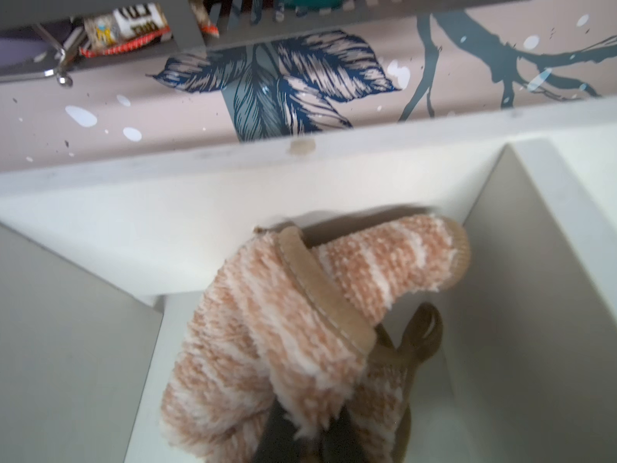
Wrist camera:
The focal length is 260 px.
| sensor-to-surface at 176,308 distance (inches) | 7 |
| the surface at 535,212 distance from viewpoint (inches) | 3 |
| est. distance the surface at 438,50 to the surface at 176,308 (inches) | 16 |
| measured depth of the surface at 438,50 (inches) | 13 |
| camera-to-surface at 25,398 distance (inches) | 4 |
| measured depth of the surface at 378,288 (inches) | 3 |
